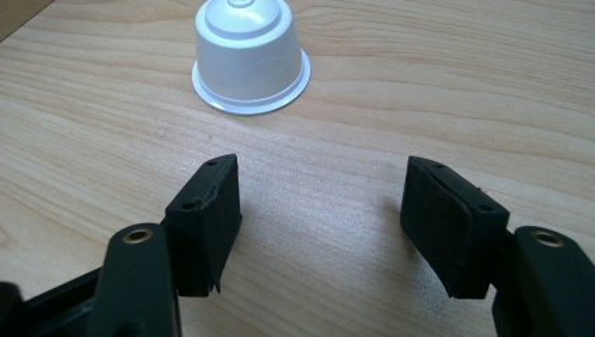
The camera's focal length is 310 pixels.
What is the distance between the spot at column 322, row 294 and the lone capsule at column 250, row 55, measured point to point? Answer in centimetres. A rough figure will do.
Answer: 9 cm
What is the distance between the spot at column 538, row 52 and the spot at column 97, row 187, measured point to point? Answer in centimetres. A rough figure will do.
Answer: 21 cm
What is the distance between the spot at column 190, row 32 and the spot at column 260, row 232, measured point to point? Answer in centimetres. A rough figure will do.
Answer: 11 cm
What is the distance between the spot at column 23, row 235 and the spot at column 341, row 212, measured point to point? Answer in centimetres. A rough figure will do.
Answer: 11 cm
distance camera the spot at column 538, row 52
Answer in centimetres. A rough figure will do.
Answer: 15 cm
